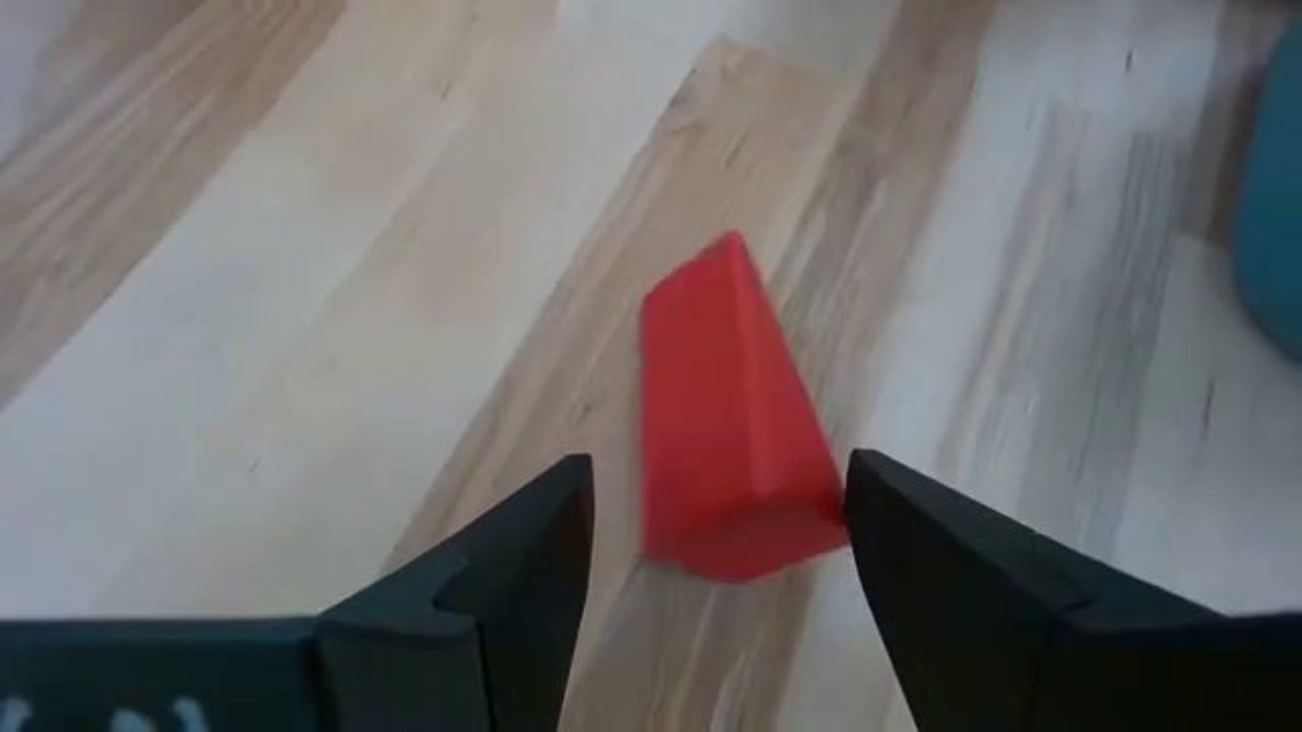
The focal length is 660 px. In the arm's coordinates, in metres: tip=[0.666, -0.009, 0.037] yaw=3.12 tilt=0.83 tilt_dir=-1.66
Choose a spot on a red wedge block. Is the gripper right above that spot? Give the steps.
Red wedge block: at (723, 409)
Going straight down, the gripper lands at: (718, 484)
Gap right in the image: about 0.002 m
Gap up in the image: about 0.014 m
Image right, in the arm's axes = (cos(yaw), sin(yaw)) = (cos(3.12), sin(3.12)) = (-1.000, 0.022)
Image up, in the arm's axes = (-sin(yaw), cos(yaw)) = (-0.022, -1.000)
Move = gap right * image right + gap up * image up = 0.002 * (-1.000, 0.022) + 0.014 * (-0.022, -1.000) = (-0.002, -0.014) m
New position = tip + move = (0.666, -0.009) + (-0.002, -0.014) = (0.664, -0.023) m
Distance to move = sqrt((-0.002)^2 + (-0.014)^2) = 0.014 m
Lined up (within 0.02 m)? 0.014 < 0.02, so yes
